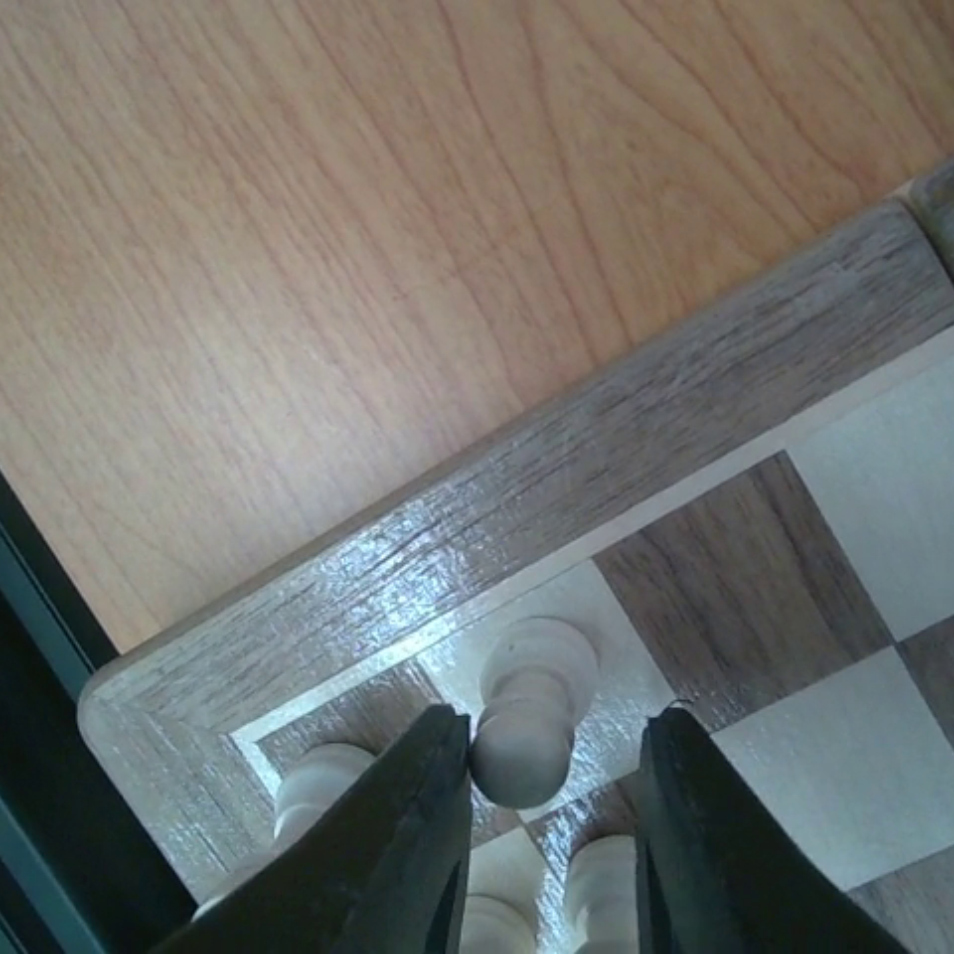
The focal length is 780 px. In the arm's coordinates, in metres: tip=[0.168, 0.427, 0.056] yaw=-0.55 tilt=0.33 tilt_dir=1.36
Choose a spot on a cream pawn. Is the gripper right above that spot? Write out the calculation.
Cream pawn: at (523, 712)
Spot straight below the gripper: (562, 751)
Error right in the picture ≈ -0.005 m
Error up in the picture ≈ 0.005 m
Picture right, in the arm's axes = (cos(yaw), sin(yaw)) = (cos(-0.55), sin(-0.55)) = (0.853, -0.523)
Picture up, in the arm's axes = (-sin(yaw), cos(yaw)) = (0.523, 0.853)
Move = error right × picture right + error up × picture up = -0.005 × (0.853, -0.523) + 0.005 × (0.523, 0.853) = (-0.002, 0.007) m
Target = tip + move = (0.168, 0.427) + (-0.002, 0.007) = (0.166, 0.434) m
Distance to move = √((-0.002)² + 0.007²) = 0.007 m
Lined up (within 0.02 m)? 0.007 < 0.02, so yes
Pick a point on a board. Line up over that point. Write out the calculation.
Board: at (571, 468)
Spot straight below the gripper: (562, 751)
Error right in the picture ≈ 0.000 m
Error up in the picture ≈ 0.033 m
Picture right, in the arm's axes = (cos(yaw), sin(yaw)) = (cos(-0.55), sin(-0.55)) = (0.853, -0.523)
Picture up, in the arm's axes = (-sin(yaw), cos(yaw)) = (0.523, 0.853)
Move = error right × picture right + error up × picture up = 0.000 × (0.853, -0.523) + 0.033 × (0.523, 0.853) = (0.017, 0.028) m
Target = tip + move = (0.168, 0.427) + (0.017, 0.028) = (0.185, 0.455) m
Distance to move = √(0.017² + 0.028²) = 0.033 m
Lined up before the move (within 0.02 m)? 0.033 ≥ 0.02, so no
